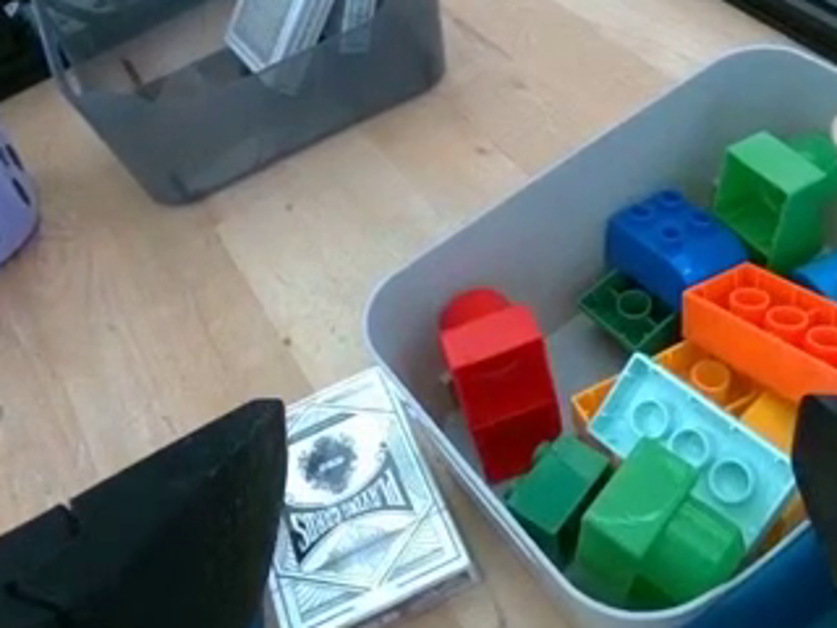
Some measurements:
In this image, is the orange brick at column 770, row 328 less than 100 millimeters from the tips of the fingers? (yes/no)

No.

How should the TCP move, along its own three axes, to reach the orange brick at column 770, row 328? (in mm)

92 right, then 55 down, then 158 forward

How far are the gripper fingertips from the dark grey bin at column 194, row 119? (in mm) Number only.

340

